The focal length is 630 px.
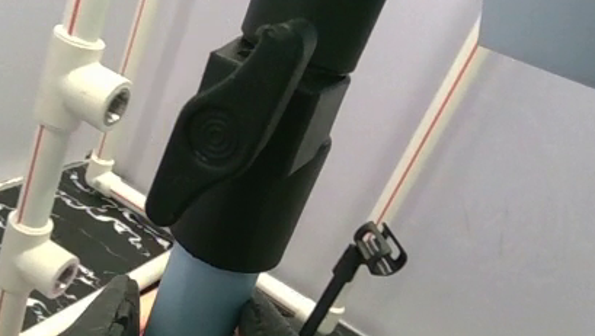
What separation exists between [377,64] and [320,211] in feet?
0.690

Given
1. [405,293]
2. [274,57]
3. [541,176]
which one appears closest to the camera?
[274,57]

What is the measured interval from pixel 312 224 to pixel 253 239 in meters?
0.778

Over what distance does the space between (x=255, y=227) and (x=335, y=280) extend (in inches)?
23.07

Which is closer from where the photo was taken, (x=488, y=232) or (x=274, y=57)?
(x=274, y=57)

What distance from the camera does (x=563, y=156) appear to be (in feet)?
2.524

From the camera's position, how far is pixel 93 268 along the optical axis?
0.724 meters

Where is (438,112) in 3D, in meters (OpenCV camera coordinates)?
(0.147, -0.057, 0.712)

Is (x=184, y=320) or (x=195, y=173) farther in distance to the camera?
(x=184, y=320)

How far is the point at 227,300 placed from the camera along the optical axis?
0.400ft

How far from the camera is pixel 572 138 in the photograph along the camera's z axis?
76.2 centimetres

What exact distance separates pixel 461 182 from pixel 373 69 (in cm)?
17.7

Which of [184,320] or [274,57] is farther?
[184,320]

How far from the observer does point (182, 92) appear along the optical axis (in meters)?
0.930

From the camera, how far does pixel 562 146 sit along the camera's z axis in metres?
0.767

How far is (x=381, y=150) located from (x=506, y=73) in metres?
0.168

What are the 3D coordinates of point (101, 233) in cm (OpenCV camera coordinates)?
(-25.7, 8.5, 79.4)

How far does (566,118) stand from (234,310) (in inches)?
27.96

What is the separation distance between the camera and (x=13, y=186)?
2.607 feet

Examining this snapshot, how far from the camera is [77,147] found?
90.5 cm

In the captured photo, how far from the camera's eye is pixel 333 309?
78.2 cm

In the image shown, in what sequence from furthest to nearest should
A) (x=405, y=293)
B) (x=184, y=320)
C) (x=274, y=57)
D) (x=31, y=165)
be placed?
(x=405, y=293), (x=31, y=165), (x=184, y=320), (x=274, y=57)

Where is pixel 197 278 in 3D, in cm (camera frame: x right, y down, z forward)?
(-2.0, 2.1, 11.9)
